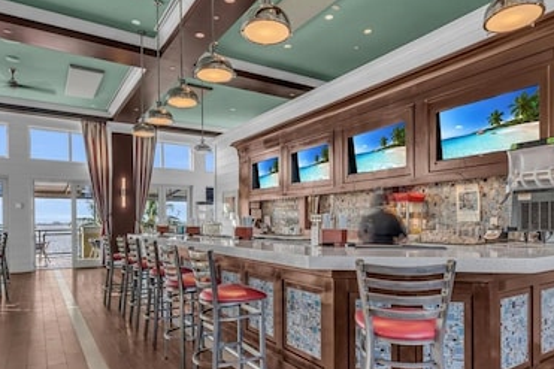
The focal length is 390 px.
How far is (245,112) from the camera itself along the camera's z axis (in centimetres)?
1025

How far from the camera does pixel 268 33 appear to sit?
10.4 feet

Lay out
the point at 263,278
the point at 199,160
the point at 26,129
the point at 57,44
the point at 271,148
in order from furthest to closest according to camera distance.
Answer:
the point at 199,160 > the point at 26,129 > the point at 271,148 > the point at 57,44 > the point at 263,278

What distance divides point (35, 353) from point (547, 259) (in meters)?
4.50

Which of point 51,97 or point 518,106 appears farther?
point 51,97

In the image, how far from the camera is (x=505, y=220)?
14.0 ft

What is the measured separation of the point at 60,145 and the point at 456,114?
1002 centimetres

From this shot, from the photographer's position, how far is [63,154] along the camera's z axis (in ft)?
35.3

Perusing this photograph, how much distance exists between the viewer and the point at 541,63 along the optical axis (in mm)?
3974

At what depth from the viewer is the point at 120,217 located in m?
10.9

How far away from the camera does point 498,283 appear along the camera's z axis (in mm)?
2469

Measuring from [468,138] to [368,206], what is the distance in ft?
6.79

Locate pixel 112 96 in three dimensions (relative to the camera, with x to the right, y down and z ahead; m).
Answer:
(-3.86, -2.02, 9.42)

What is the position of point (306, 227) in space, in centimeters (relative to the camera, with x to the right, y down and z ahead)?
(56, 85, 739)

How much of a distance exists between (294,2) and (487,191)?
3.10m

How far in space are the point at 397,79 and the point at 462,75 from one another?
0.87 meters

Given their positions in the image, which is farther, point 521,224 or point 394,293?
point 521,224

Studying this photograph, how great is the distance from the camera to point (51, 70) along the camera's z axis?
301 inches

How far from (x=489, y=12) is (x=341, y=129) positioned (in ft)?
12.0

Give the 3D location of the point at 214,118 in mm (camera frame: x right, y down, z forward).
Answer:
(-1726, -1743, 10978)

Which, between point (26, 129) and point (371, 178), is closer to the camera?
point (371, 178)

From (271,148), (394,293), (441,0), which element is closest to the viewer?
(394,293)

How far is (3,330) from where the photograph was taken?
4627 mm
